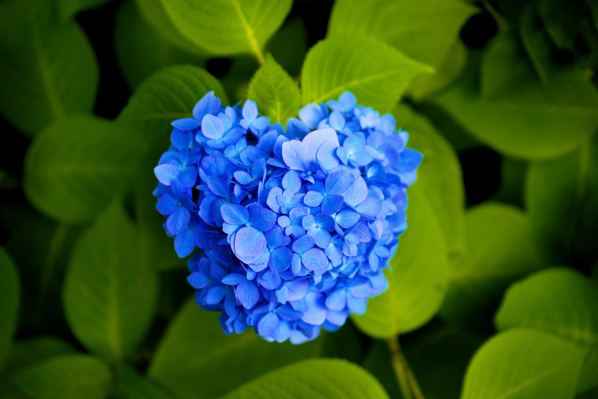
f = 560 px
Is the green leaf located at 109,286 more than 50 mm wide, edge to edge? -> Yep.
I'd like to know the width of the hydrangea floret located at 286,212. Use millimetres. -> About 135 mm.
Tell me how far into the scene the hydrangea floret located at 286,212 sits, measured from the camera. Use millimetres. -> About 299 mm.
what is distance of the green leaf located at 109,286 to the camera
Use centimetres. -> About 48.8 cm.
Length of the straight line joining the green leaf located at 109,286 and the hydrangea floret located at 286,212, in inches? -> About 10.1 in.
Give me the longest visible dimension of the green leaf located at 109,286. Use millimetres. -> About 137 mm.
